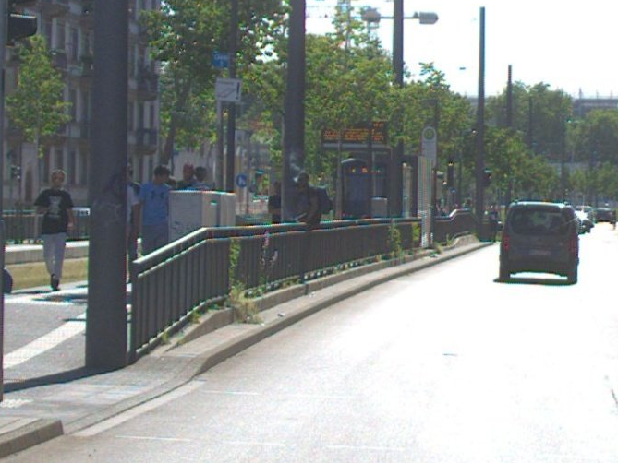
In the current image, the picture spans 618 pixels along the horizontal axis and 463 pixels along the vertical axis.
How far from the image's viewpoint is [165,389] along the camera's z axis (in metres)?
29.1

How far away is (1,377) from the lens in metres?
29.4

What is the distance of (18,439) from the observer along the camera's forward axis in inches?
875

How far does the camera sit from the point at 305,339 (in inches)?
1556

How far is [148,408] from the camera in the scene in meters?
26.3

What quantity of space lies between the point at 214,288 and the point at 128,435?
459 inches

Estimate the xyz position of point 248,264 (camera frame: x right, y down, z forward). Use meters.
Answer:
(-0.73, 0.39, 37.79)

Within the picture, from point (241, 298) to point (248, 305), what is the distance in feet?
2.21

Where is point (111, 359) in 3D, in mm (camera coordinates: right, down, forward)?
(-2007, 1291, 32245)

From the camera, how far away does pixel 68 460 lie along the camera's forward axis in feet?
65.2

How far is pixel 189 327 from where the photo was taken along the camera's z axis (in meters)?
31.9

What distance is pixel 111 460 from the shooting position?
2067cm

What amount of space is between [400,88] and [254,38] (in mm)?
24321

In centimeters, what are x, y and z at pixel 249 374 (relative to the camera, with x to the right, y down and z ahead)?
(-58, 142, 3150)

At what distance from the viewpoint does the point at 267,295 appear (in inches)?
1576

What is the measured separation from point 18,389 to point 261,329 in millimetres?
10565
